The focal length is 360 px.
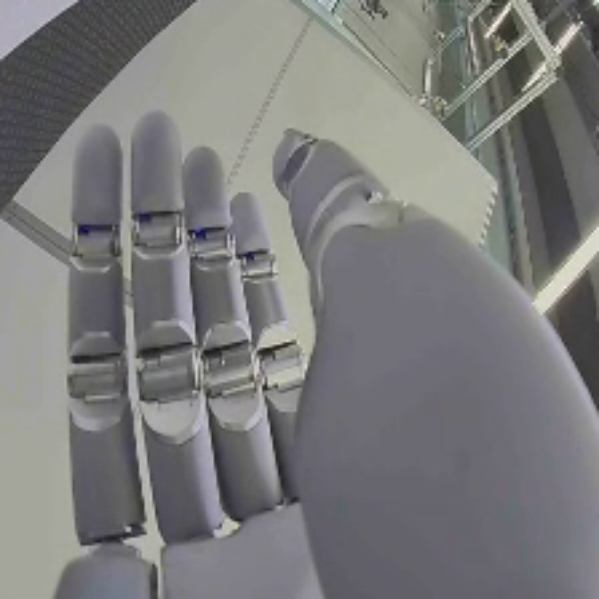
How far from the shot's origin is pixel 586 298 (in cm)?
187.5

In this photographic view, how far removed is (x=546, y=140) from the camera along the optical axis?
236.4 centimetres

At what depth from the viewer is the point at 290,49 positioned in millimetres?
1208

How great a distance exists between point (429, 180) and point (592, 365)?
1.494 m

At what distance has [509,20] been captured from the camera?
3.048 m

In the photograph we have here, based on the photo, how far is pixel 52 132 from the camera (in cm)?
30.6

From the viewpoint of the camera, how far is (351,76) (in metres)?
1.267

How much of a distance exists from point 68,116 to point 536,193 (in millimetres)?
2965

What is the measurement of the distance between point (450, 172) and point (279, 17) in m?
0.835

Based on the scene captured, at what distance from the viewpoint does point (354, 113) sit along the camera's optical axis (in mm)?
1297

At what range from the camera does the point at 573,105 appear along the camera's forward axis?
212.7 cm

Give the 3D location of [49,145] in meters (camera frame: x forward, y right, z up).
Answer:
(0.312, -0.259, 0.122)

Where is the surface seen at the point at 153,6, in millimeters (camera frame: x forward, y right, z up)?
(374, -187, 284)

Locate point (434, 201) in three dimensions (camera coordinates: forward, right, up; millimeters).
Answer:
(1377, 543, 318)

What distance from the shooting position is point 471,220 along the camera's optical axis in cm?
141.7

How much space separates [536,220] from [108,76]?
2823 millimetres
